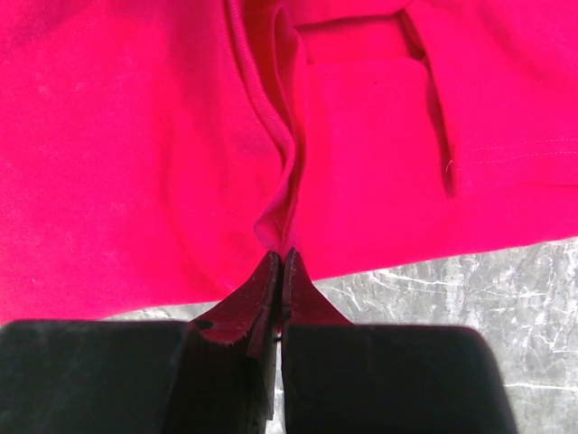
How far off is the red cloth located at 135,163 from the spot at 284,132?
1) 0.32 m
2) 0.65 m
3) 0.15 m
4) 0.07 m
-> 4)
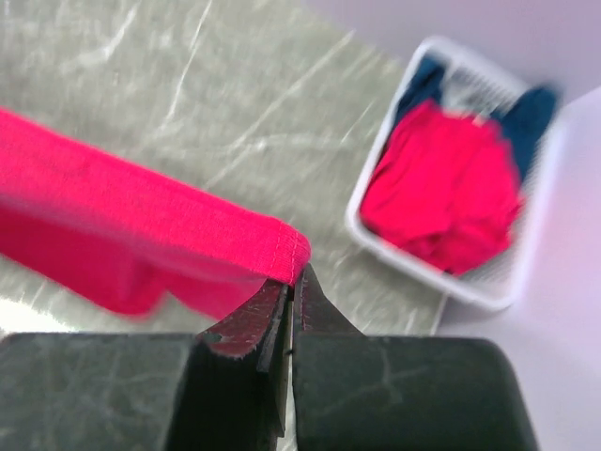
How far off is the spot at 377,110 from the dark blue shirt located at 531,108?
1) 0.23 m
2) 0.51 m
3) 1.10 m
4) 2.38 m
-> 1)
